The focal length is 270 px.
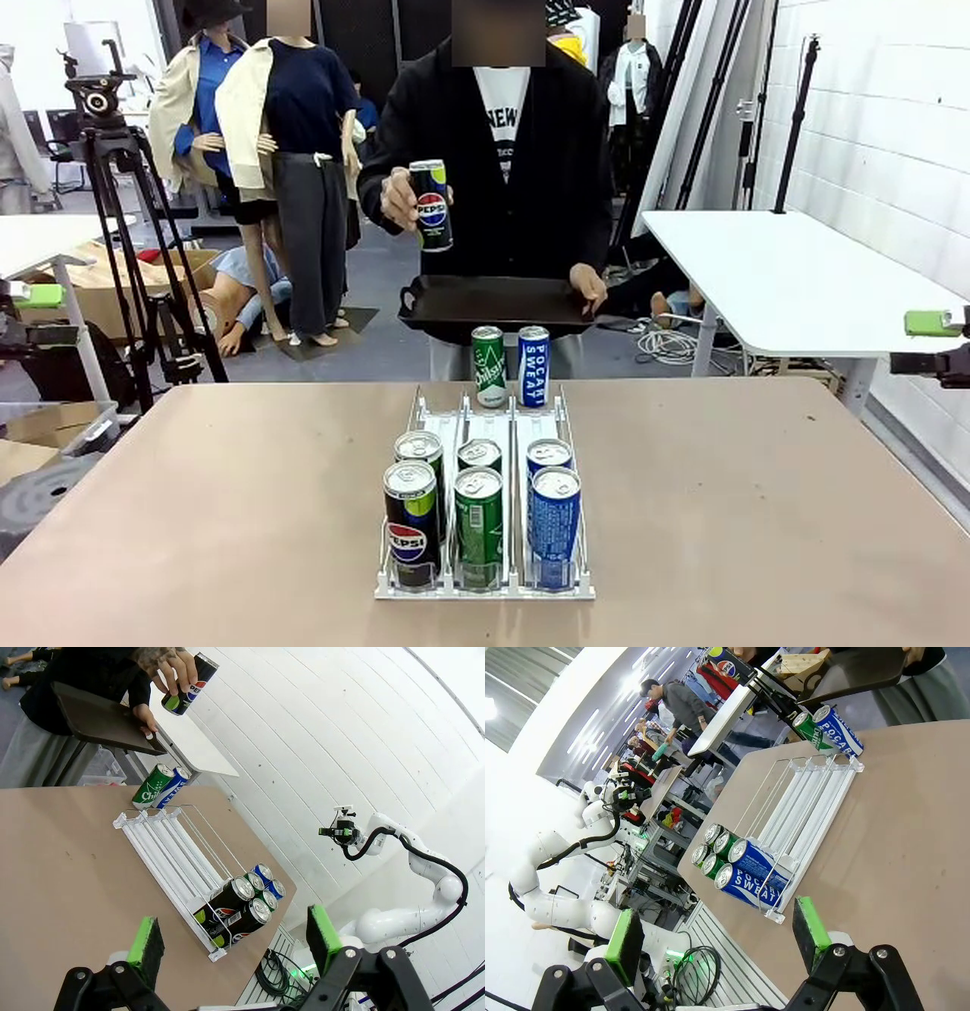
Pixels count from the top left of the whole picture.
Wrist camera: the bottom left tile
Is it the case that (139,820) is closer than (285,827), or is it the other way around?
(139,820)

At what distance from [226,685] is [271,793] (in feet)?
3.560

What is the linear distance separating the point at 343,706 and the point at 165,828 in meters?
1.852

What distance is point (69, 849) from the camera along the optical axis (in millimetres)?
441

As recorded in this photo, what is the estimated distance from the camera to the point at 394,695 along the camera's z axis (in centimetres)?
174.9

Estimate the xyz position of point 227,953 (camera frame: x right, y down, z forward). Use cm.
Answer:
(-2.9, 27.9, 58.7)

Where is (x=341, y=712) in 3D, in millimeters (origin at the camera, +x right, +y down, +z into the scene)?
(796, -940, 1924)

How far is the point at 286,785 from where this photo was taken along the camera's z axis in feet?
6.999

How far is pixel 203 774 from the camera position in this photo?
239.4cm

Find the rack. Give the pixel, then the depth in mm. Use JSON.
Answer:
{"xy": [171, 863], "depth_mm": 640}

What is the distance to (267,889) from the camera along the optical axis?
2.015 feet

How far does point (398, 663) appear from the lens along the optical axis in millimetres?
1691

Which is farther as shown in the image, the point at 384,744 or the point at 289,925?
the point at 289,925

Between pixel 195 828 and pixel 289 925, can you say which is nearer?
pixel 195 828

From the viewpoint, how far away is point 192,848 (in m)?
0.753

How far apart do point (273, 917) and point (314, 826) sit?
134.7cm

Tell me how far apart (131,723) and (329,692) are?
67.90 inches

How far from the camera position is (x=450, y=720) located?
5.222 feet
